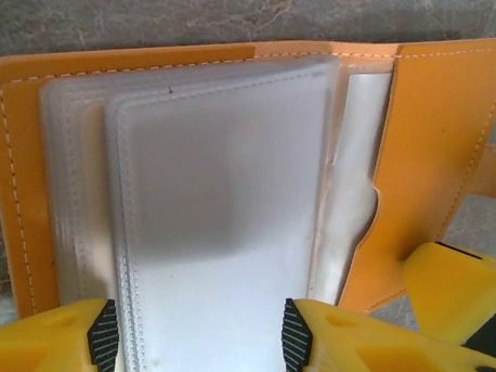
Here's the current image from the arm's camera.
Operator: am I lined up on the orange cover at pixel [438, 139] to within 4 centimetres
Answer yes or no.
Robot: no
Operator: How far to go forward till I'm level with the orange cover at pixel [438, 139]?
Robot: 5.8 centimetres
